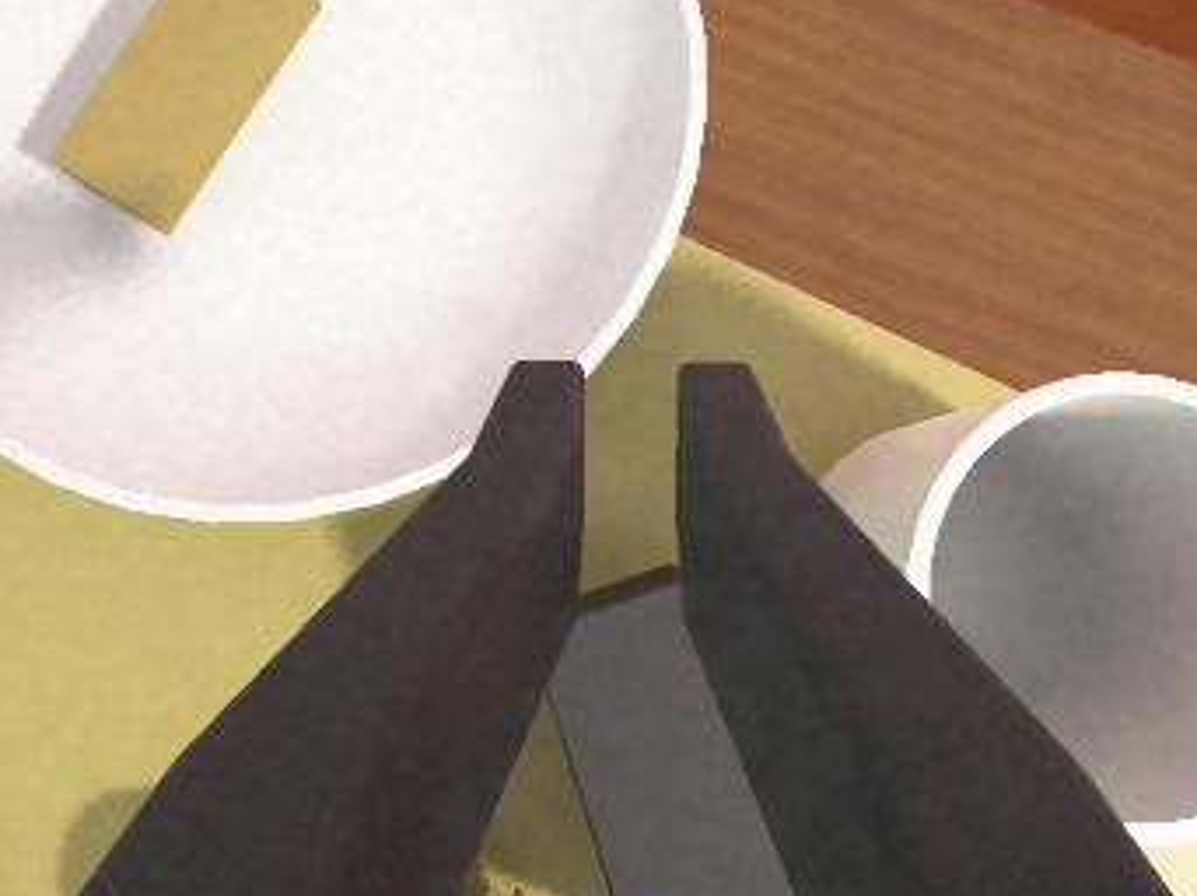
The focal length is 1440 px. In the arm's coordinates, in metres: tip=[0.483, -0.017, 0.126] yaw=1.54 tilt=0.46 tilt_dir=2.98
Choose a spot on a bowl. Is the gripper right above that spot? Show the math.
Bowl: pixel (365, 169)
Going straight down, the gripper lands at: (584, 488)
Error right in the picture ≈ -0.047 m
Error up in the picture ≈ 0.067 m
Picture right, in the arm's axes = (cos(yaw), sin(yaw)) = (cos(1.54), sin(1.54)) = (0.031, 1.000)
Picture up, in the arm's axes = (-sin(yaw), cos(yaw)) = (-1.000, 0.031)
Move = error right × picture right + error up × picture up = -0.047 × (0.031, 1.000) + 0.067 × (-1.000, 0.031) = (-0.068, -0.045) m
New position = tip + move = (0.483, -0.017) + (-0.068, -0.045) = (0.415, -0.062) m
Distance to move = √((-0.068)² + (-0.045)²) = 0.082 m
Lined up (within 0.02 m)? 0.082 ≥ 0.02, so no
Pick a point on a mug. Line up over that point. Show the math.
Mug: pixel (1146, 600)
Going straight down, the gripper lands at: (584, 488)
Error right in the picture ≈ 0.106 m
Error up in the picture ≈ -0.021 m
Picture right, in the arm's axes = (cos(yaw), sin(yaw)) = (cos(1.54), sin(1.54)) = (0.031, 1.000)
Picture up, in the arm's axes = (-sin(yaw), cos(yaw)) = (-1.000, 0.031)
Move = error right × picture right + error up × picture up = 0.106 × (0.031, 1.000) + (-0.021) × (-1.000, 0.031) = (0.024, 0.105) m
New position = tip + move = (0.483, -0.017) + (0.024, 0.105) = (0.507, 0.088) m
Distance to move = √(0.024² + 0.105²) = 0.108 m
Lined up to begin with (within 0.02 m)? 0.108 ≥ 0.02, so no
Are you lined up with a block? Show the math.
Block: pixel (190, 75)
Going straight down, the gripper lands at: (584, 488)
Error right in the picture ≈ -0.079 m
Error up in the picture ≈ 0.079 m
Picture right, in the arm's axes = (cos(yaw), sin(yaw)) = (cos(1.54), sin(1.54)) = (0.031, 1.000)
Picture up, in the arm's axes = (-sin(yaw), cos(yaw)) = (-1.000, 0.031)
Move = error right × picture right + error up × picture up = -0.079 × (0.031, 1.000) + 0.079 × (-1.000, 0.031) = (-0.081, -0.077) m
New position = tip + move = (0.483, -0.017) + (-0.081, -0.077) = (0.402, -0.094) m
Distance to move = √((-0.081)² + (-0.077)²) = 0.112 m
Lined up (within 0.02 m)? 0.112 ≥ 0.02, so no
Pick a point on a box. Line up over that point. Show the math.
Box: pixel (670, 803)
Going straight down, the gripper lands at: (584, 488)
Error right in the picture ≈ 0.013 m
Error up in the picture ≈ -0.052 m
Picture right, in the arm's axes = (cos(yaw), sin(yaw)) = (cos(1.54), sin(1.54)) = (0.031, 1.000)
Picture up, in the arm's axes = (-sin(yaw), cos(yaw)) = (-1.000, 0.031)
Move = error right × picture right + error up × picture up = 0.013 × (0.031, 1.000) + (-0.052) × (-1.000, 0.031) = (0.052, 0.011) m
New position = tip + move = (0.483, -0.017) + (0.052, 0.011) = (0.535, -0.006) m
Distance to move = √(0.052² + 0.011²) = 0.053 m
Lined up to begin with (within 0.02 m)? 0.053 ≥ 0.02, so no
